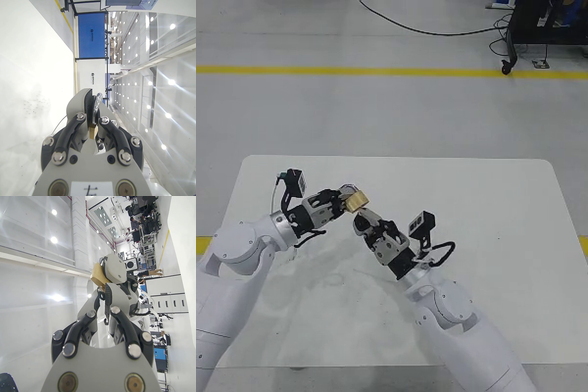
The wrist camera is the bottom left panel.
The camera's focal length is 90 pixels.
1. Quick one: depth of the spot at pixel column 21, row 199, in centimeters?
Looks like 310.4 cm.
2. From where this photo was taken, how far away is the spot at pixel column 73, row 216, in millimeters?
4857 mm from the camera.
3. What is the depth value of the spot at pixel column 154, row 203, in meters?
Depth: 2.864 m.
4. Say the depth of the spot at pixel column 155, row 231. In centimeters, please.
Around 339.1 cm.
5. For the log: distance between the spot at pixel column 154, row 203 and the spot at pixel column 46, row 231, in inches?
Around 190.7 in.
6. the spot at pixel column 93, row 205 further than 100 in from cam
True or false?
true
